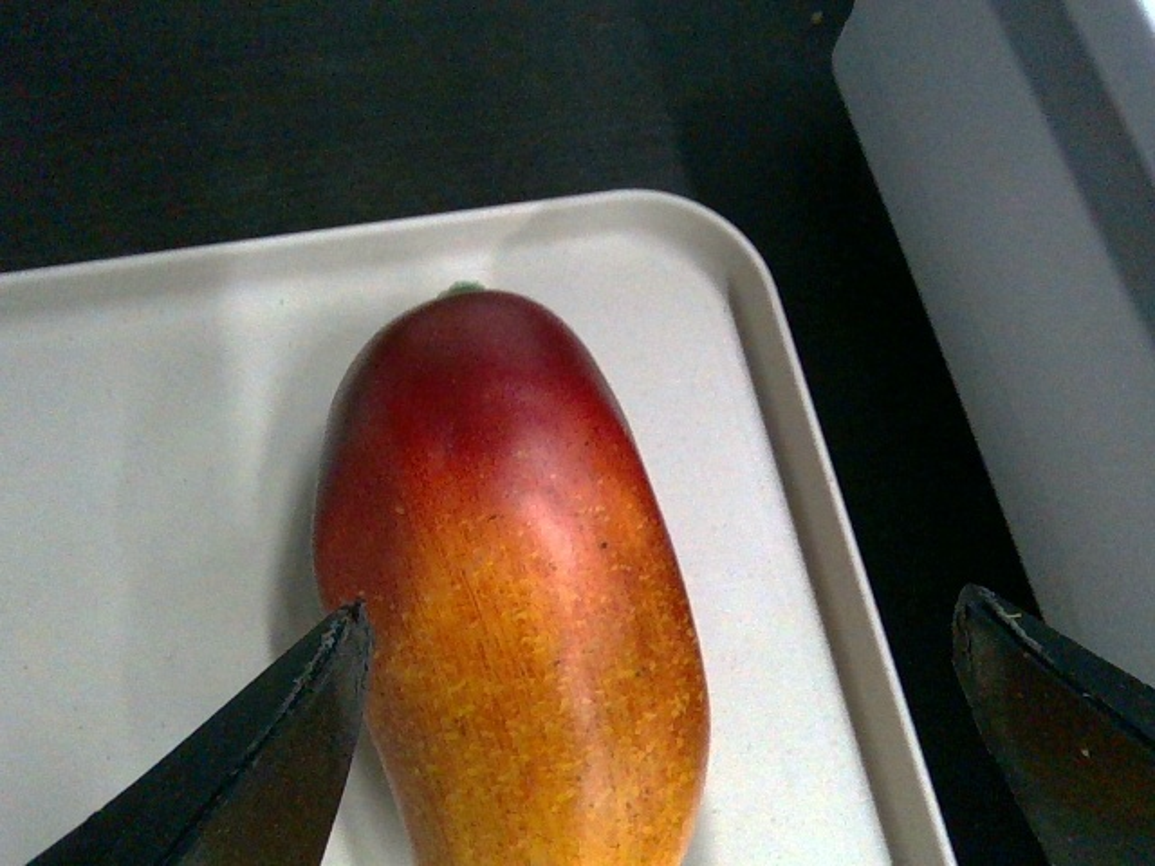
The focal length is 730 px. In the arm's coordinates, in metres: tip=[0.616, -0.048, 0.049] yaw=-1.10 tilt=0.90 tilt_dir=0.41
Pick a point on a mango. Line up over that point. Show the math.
Mango: at (515, 598)
Where the gripper would land: (649, 622)
Gap right in the picture: about -0.020 m
Gap up in the picture: about 0.002 m
Picture right, in the arm's axes = (cos(yaw), sin(yaw)) = (cos(-1.10), sin(-1.10)) = (0.454, -0.891)
Picture up, in the arm's axes = (-sin(yaw), cos(yaw)) = (0.891, 0.454)
Move = gap right * picture right + gap up * picture up = -0.020 * (0.454, -0.891) + 0.002 * (0.891, 0.454) = (-0.007, 0.019) m
Target = tip + move = (0.616, -0.048) + (-0.007, 0.019) = (0.609, -0.029) m
Length of the move = sqrt((-0.007)^2 + 0.019^2) = 0.02025 m
Lined up before the move (within 0.02 m)? 0.02025 >= 0.02, so no
